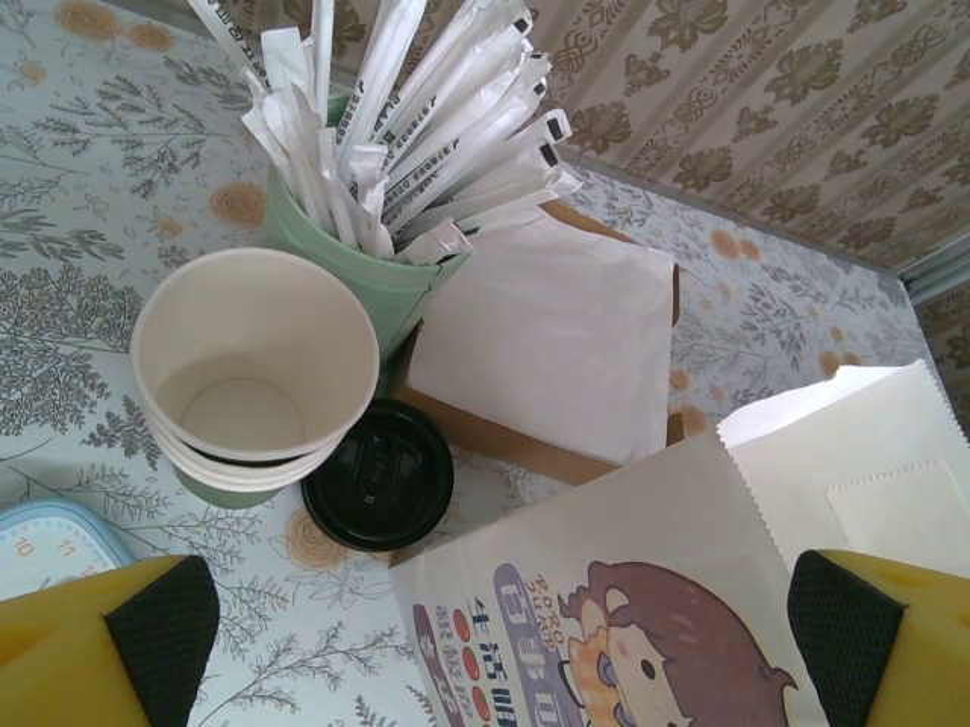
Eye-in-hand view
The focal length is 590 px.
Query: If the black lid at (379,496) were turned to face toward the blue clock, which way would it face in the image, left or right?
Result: left
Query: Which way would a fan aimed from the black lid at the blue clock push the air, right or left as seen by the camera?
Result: left
